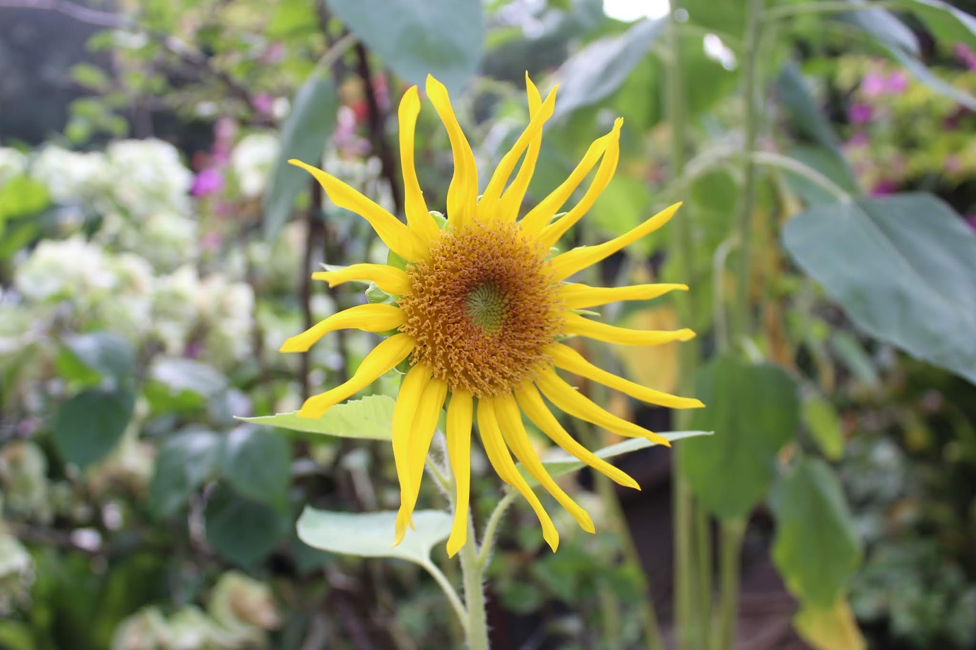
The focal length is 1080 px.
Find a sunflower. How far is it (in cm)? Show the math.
Position in the image: (488, 313)
Opposite edges: (434, 79), (554, 547)
Span in the image = √((554 − 434)² + (547 − 79)²) = 483 px
True span ≈ 15.2 cm
Depth = focal length × true span ÷ span in the image = 1080 × 15.2 ÷ 483 = 34.0 cm
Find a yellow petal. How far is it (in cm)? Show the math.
Position in the image: (459, 463)
Opposite edges: (453, 557), (461, 391)
Span in the image = √((461 − 453)² + (557 − 391)²) = 166 px
True span ≈ 5.0 cm
Depth = focal length × true span ÷ span in the image = 1080 × 5.0 ÷ 166 = 32.5 cm
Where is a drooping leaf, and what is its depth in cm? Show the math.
Position in the image: (610, 451)
Opposite edges: (522, 472), (710, 432)
Span in the image = √((710 − 522)² + (472 − 432)²) = 192 px
True span ≈ 6.1 cm
Depth = focal length × true span ÷ span in the image = 1080 × 6.1 ÷ 192 = 34.3 cm
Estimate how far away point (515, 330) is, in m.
0.35
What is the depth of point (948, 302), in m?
0.52
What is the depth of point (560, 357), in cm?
35.4
